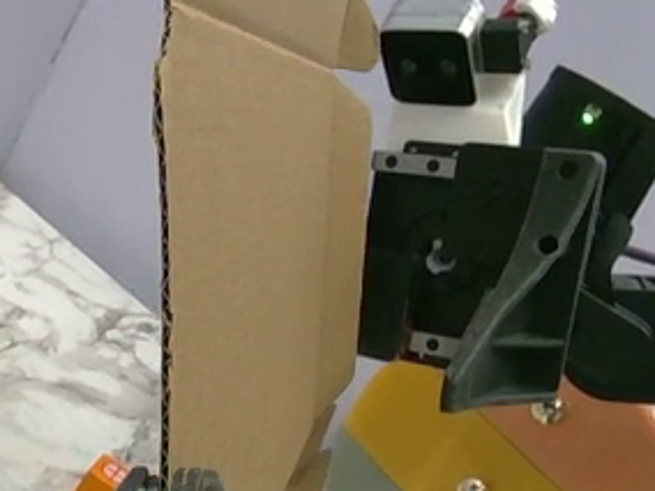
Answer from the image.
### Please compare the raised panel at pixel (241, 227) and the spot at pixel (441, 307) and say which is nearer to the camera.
the raised panel at pixel (241, 227)

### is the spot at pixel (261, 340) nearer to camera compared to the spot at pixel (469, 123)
yes

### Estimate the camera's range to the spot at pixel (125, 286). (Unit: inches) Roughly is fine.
37 in

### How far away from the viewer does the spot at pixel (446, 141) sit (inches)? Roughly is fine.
17 in

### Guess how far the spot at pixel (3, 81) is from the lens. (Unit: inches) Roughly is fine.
36 in

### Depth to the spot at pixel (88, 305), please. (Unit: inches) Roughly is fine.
32 in

